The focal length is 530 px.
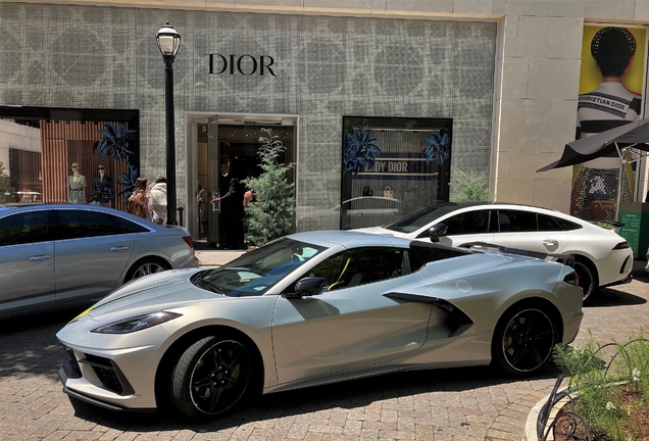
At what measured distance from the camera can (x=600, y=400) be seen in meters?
3.21

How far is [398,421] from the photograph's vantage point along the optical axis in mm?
4035

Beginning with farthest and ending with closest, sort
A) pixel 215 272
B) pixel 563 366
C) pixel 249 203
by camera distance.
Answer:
pixel 249 203 → pixel 215 272 → pixel 563 366

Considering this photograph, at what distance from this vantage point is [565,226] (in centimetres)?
809

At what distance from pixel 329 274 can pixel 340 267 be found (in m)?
0.13

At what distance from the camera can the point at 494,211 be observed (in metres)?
8.02

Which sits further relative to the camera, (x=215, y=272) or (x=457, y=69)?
(x=457, y=69)

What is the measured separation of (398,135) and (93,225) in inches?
340

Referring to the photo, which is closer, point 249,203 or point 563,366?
point 563,366

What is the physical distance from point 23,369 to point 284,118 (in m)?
9.48

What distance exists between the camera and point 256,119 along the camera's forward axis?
44.3ft

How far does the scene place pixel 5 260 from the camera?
19.9ft

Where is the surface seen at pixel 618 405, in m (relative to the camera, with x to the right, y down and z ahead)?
(1.76, 1.10, 3.18)

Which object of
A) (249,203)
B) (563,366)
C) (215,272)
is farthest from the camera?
(249,203)

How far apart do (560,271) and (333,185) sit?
349 inches

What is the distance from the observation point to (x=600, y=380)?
3.33 m

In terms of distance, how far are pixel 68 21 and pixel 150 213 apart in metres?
5.23

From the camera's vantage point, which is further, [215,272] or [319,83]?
[319,83]

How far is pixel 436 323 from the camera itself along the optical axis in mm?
4559

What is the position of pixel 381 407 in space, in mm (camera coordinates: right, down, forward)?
(453, 1498, 4266)

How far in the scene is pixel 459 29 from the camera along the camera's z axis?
44.7 ft

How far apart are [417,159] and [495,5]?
4196mm

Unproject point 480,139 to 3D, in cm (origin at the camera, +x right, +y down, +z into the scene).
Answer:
(403, -210, 1382)
